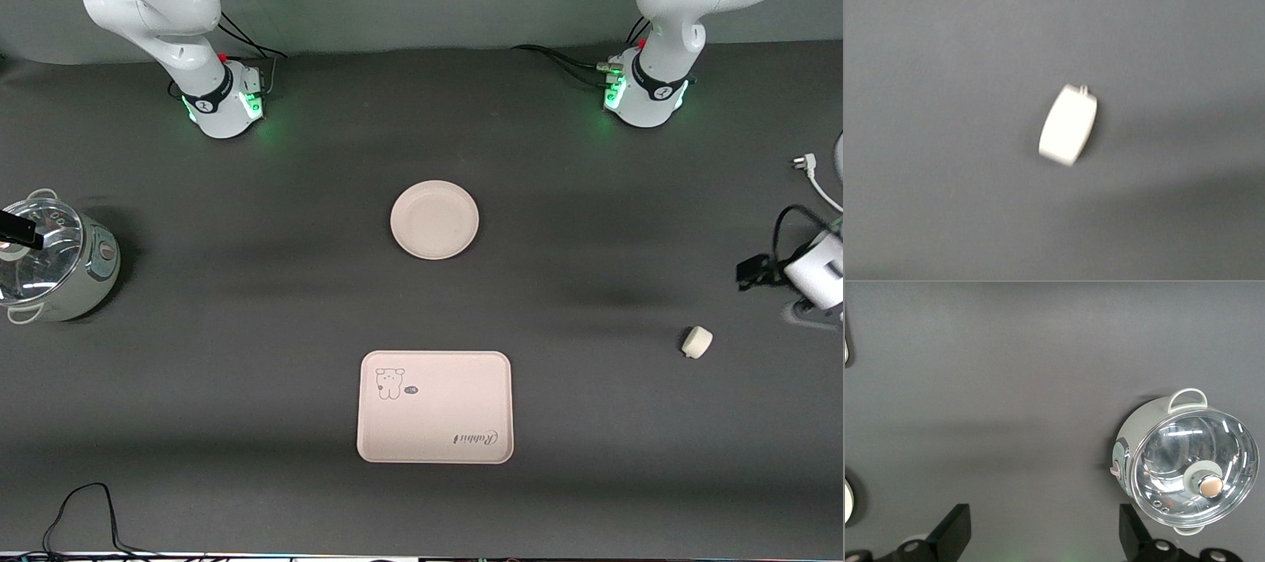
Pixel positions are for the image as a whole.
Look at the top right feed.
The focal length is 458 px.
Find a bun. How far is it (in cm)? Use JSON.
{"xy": [1071, 125], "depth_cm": 40.0}
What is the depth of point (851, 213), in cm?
45.2
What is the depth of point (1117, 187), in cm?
43.4
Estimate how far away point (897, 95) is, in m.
0.424
